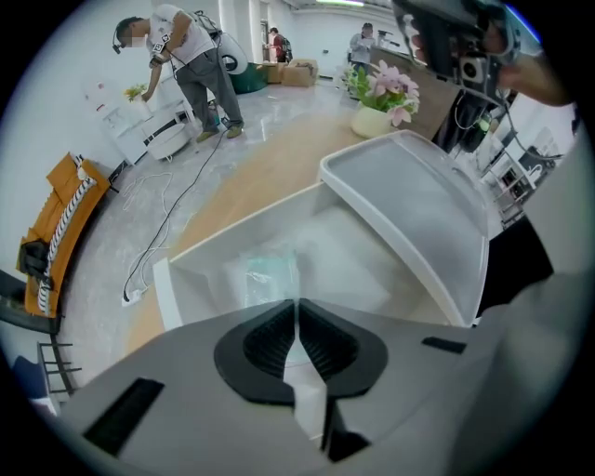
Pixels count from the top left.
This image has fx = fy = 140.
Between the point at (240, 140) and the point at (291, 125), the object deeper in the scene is the point at (240, 140).
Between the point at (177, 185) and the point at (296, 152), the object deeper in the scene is the point at (177, 185).
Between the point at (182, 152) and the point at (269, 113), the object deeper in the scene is the point at (269, 113).
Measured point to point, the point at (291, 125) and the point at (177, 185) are 104.2 cm apart.
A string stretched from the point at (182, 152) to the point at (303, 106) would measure 166.3 cm.
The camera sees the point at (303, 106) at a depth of 157.6 cm.
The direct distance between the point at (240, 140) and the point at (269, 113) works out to 72.0 cm.
